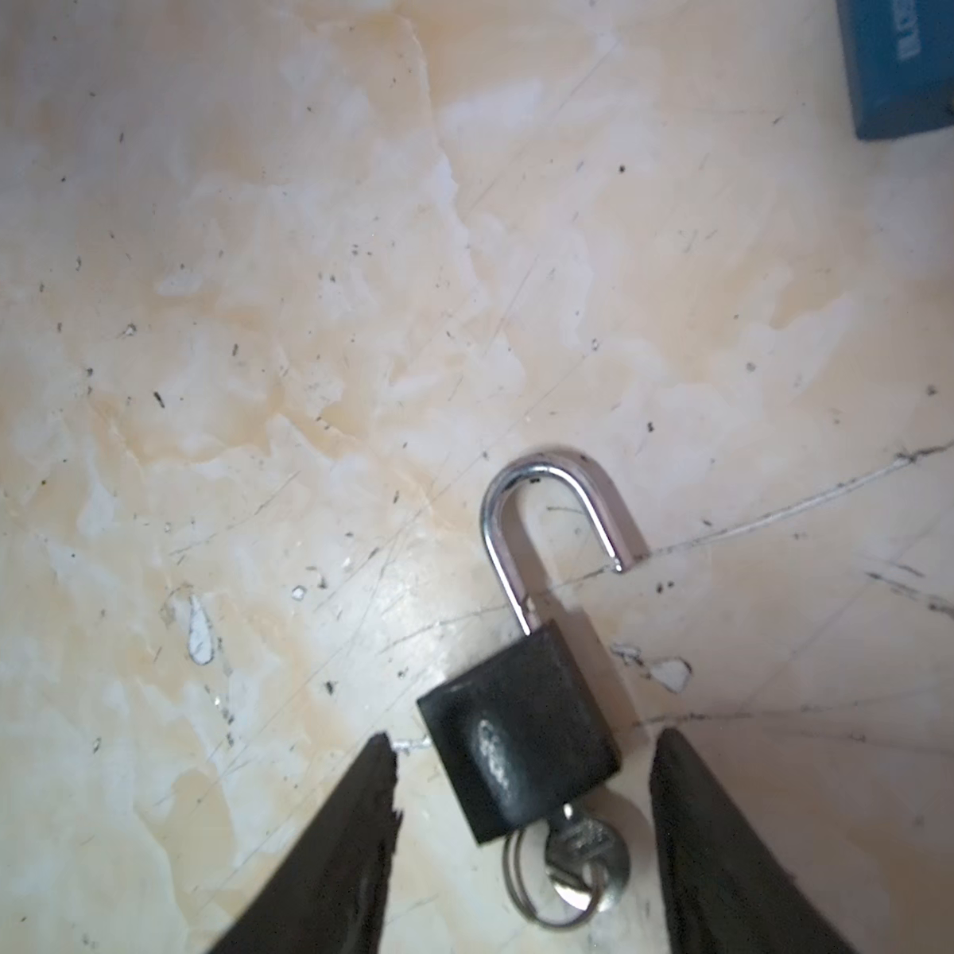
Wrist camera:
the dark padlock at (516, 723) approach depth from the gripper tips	8 millimetres
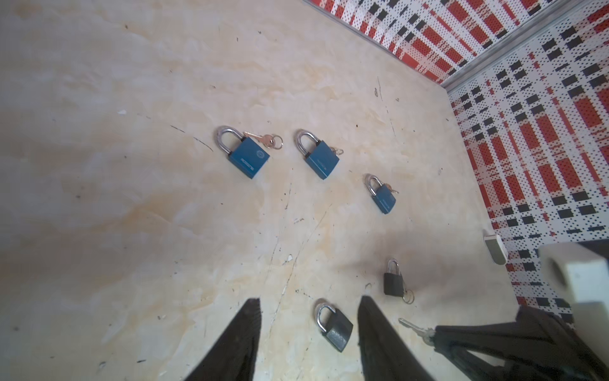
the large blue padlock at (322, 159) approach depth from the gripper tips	232 millimetres
